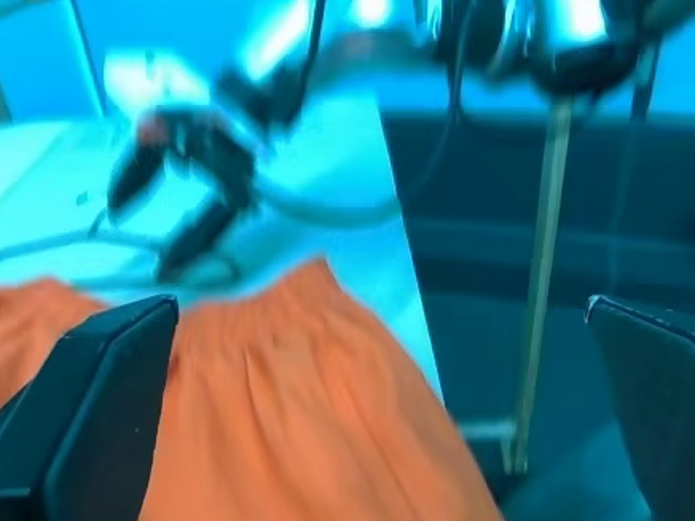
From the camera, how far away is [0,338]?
370 mm

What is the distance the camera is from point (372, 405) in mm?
286

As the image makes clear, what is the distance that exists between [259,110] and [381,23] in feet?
0.304

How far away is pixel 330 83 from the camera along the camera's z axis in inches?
16.23

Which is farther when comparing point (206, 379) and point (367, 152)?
point (367, 152)

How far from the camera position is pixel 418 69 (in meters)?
0.417

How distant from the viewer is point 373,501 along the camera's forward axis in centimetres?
24.8

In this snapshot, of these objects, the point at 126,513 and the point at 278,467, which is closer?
the point at 126,513

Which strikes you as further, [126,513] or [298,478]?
[298,478]

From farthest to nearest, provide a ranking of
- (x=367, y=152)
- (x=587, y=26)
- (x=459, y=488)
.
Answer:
(x=367, y=152), (x=587, y=26), (x=459, y=488)

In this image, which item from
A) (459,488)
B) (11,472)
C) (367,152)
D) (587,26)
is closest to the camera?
(11,472)

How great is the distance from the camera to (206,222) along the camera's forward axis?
1.426 feet

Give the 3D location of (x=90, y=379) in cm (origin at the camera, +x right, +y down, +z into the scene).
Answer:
(-3.0, 1.4, 7.1)

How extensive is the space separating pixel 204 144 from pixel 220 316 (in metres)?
0.108

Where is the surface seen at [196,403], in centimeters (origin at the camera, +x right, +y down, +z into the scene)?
(-7.8, 7.4, 31.7)

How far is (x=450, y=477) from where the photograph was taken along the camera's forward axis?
0.256 m

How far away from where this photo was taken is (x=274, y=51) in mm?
394

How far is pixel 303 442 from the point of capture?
27.6 centimetres

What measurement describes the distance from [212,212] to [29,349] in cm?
14.7

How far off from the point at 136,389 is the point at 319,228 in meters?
0.416

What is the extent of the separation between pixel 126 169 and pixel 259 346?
16.5 cm

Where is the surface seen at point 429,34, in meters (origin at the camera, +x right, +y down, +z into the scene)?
(0.051, -0.142, 0.401)

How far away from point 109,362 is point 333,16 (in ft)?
1.151
